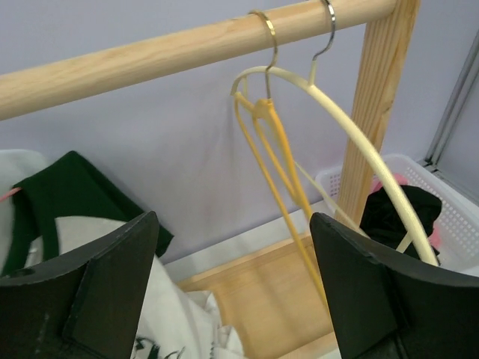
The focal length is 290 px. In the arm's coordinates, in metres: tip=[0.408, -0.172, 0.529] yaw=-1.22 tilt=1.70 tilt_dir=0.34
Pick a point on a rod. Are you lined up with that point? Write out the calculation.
Rod: pixel (50, 85)
Spot straight below the gripper: below the image
Gap right in the image ≈ -0.126 m
Gap up in the image ≈ 0.094 m
Image right, in the arm's axes = (cos(yaw), sin(yaw)) = (cos(-1.22), sin(-1.22)) = (0.344, -0.939)
Image up, in the arm's axes = (-sin(yaw), cos(yaw)) = (0.939, 0.344)
Move = gap right × image right + gap up × image up = -0.126 × (0.344, -0.939) + 0.094 × (0.939, 0.344) = (0.045, 0.151) m
Target = tip + move = (0.408, -0.172) + (0.045, 0.151) = (0.453, -0.021) m
Distance to move = √(0.045² + 0.151²) = 0.158 m
Lined up (within 0.02 m)? 0.158 ≥ 0.02, so no
